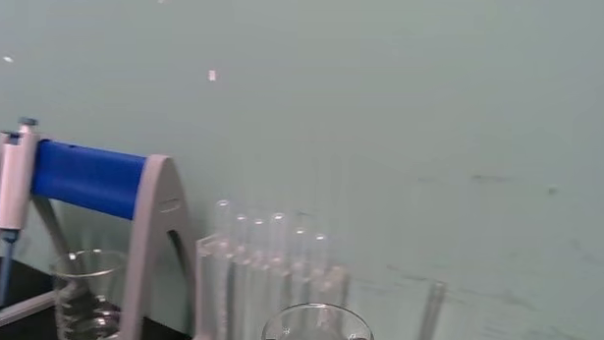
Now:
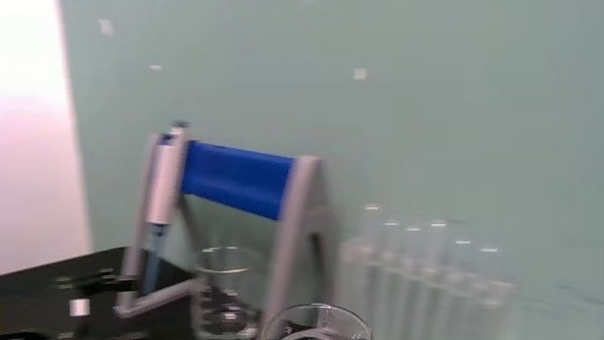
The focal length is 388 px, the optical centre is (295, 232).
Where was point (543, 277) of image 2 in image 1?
[374, 259]
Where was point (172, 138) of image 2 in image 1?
[19, 136]
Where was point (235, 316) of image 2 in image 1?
[105, 321]
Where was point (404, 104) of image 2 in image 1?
[252, 106]
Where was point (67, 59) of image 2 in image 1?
out of view
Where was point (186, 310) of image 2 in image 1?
[51, 320]
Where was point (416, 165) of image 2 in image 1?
[267, 163]
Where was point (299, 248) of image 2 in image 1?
[154, 245]
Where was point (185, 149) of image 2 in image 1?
[33, 149]
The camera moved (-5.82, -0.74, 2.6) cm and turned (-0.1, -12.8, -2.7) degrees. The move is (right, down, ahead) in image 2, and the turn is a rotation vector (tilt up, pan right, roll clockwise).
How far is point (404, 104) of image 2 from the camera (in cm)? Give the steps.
Match in image 1: (252, 106)
Lens distortion: small
Corrected for the turn = (252, 106) rotated by (0.1, 12.8, 2.7) degrees = (345, 105)
Parallax in x = 345 - 404 = -59 px
Pixels from centre = 345 - 295 = 50 px
Depth = (focal length · move right - pixels from centre · move ahead) / parallax = (388 · (-5.82) - 50 · 2.6) / (-59) = (-2258.16 - 130) / (-59) = -2388.16 / (-59) = 40.5 cm
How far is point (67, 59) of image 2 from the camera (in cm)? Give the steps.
Match in image 1: out of view, so can't triangulate
Estimated depth ≈ 89.9 cm
